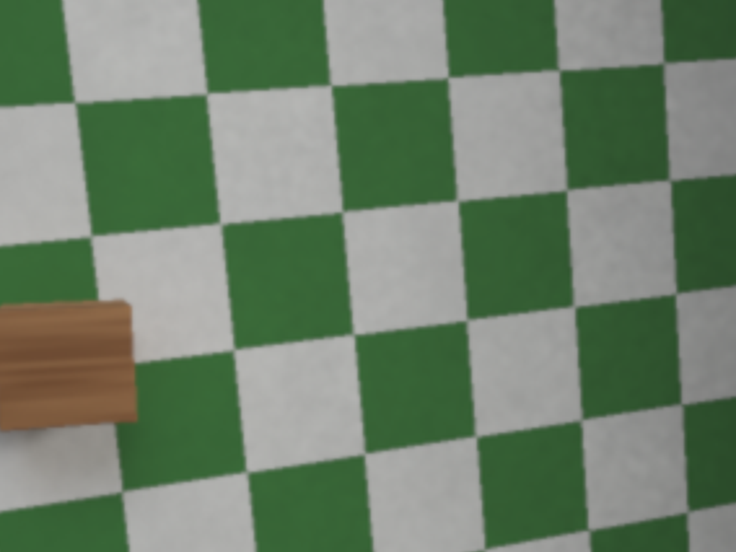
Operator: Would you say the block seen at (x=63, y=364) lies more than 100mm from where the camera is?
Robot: yes
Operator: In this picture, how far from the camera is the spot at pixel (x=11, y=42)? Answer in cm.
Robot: ~25.7cm
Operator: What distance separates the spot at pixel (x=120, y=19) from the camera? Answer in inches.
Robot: ~10.5in
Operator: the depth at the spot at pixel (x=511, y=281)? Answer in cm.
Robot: ~31.1cm
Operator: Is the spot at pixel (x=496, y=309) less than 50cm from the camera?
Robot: yes
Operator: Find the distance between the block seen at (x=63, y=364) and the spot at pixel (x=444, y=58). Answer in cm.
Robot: ~16.0cm
